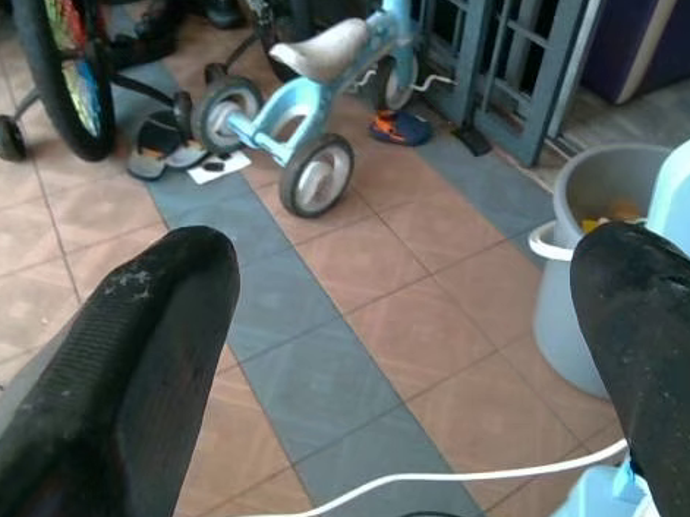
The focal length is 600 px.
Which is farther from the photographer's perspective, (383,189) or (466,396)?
(383,189)

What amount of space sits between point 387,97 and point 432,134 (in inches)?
5.42

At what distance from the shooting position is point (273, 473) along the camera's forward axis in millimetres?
872

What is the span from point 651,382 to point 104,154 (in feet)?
4.358

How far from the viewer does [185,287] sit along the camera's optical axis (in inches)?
3.04

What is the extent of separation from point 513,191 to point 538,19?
356mm

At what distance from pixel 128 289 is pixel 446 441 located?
2.918ft

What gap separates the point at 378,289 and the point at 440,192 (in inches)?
11.58

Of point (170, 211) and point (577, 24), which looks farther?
point (170, 211)

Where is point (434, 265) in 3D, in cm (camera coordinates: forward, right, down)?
(111.8, 17.0, 1.4)

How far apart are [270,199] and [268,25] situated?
0.479 meters

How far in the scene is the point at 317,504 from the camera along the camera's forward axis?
846 mm

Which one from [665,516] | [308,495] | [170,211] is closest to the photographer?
[665,516]

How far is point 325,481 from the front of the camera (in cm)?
86.6

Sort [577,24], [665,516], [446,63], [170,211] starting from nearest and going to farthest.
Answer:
1. [665,516]
2. [577,24]
3. [170,211]
4. [446,63]

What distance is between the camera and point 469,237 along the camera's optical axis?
3.817 feet

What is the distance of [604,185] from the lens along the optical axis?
94.5 cm

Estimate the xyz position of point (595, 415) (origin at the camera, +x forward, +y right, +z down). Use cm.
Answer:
(92.6, 39.5, 24.7)

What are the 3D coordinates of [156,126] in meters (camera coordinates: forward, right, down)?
(1.326, -0.421, -0.294)

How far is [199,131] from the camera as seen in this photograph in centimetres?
125.0

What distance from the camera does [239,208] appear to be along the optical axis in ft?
3.996

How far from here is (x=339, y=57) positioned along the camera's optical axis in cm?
116.6

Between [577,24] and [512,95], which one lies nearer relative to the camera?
[577,24]
